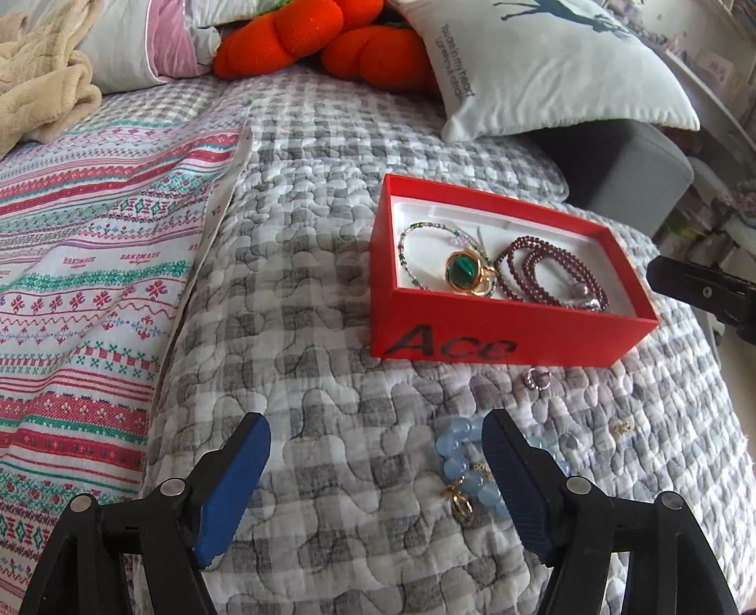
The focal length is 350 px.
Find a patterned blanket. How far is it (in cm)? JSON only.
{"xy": [347, 526], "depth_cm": 13.1}
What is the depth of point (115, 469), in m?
0.159
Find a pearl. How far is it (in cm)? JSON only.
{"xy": [447, 445], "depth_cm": 16.2}
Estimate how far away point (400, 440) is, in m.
0.161
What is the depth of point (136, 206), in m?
0.273
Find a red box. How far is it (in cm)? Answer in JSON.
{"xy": [413, 323], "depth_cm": 16.3}
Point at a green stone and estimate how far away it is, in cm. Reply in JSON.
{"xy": [463, 270], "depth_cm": 17.1}
